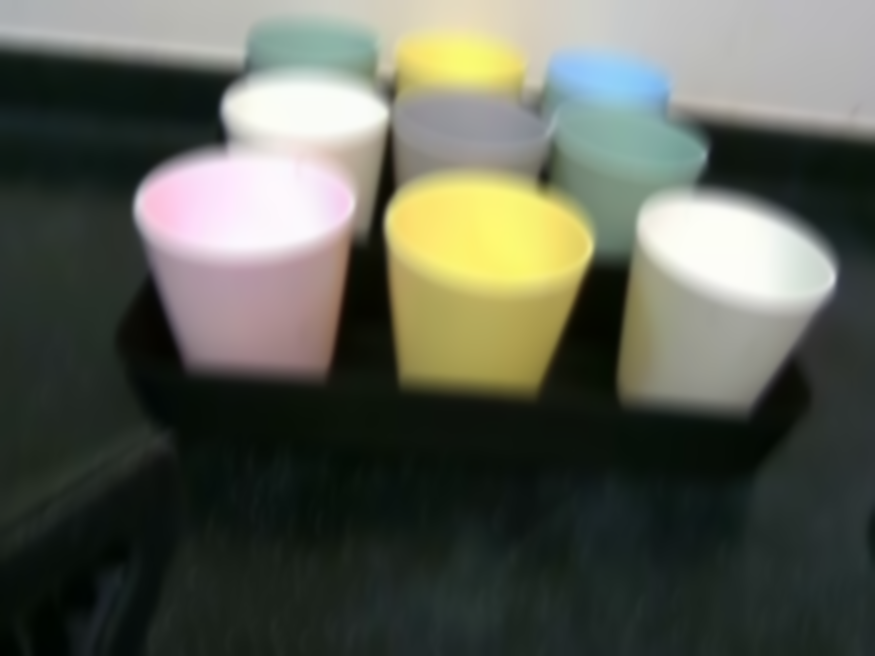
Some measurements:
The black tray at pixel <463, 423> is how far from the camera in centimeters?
28 centimetres

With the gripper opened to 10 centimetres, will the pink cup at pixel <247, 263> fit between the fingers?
yep

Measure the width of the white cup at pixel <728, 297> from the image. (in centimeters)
7 centimetres

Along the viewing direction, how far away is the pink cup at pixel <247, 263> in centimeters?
23 centimetres

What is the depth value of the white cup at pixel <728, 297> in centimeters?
25 centimetres

